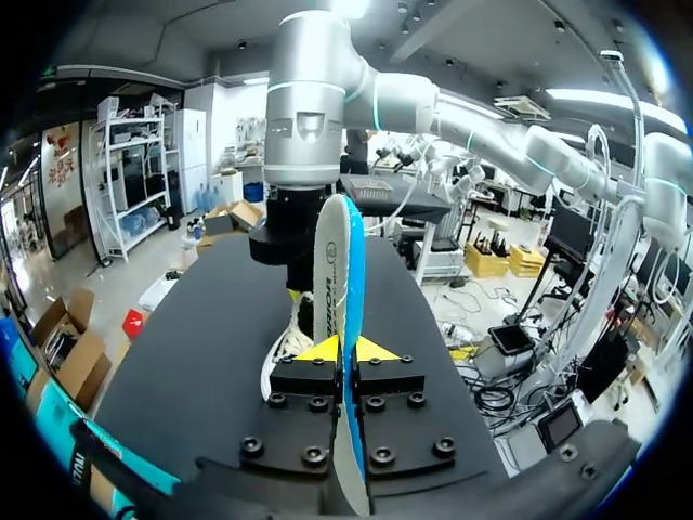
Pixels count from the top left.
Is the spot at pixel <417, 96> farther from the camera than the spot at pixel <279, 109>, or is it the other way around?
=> The spot at pixel <417, 96> is further away.
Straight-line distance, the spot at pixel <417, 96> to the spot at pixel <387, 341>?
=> About 428 millimeters.
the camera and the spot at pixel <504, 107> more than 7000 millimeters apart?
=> Nope.
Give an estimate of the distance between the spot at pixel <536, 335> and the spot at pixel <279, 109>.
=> 1451 millimeters or so.
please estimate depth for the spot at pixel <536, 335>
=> That's 896 millimeters.
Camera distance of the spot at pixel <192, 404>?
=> Depth: 245 millimeters.
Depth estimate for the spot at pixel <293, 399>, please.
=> Roughly 69 millimeters.
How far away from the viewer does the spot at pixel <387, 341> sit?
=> Roughly 423 millimeters.
